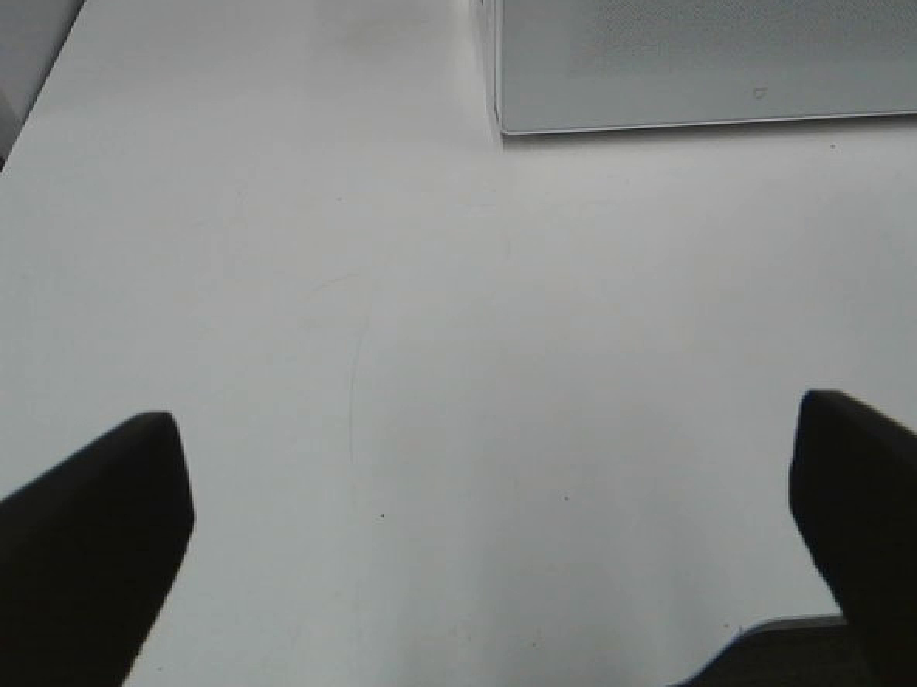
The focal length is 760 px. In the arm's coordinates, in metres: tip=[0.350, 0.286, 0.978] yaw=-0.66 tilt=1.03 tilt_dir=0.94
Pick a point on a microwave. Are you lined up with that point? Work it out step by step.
Microwave: at (611, 36)
Where the gripper would land if lowered vertically: below the picture
Gap right in the picture ≈ 0.071 m
Gap up in the picture ≈ 0.370 m
Picture right, in the arm's axes = (cos(yaw), sin(yaw)) = (cos(-0.66), sin(-0.66)) = (0.790, -0.613)
Picture up, in the arm's axes = (-sin(yaw), cos(yaw)) = (0.613, 0.790)
Move = gap right · picture right + gap up · picture up = 0.071 · (0.790, -0.613) + 0.370 · (0.613, 0.790) = (0.283, 0.249) m
New position = tip + move = (0.350, 0.286) + (0.283, 0.249) = (0.633, 0.535) m
Distance to move = √(0.283² + 0.249²) = 0.377 m
Lined up (within 0.02 m)? 0.377 ≥ 0.02, so no
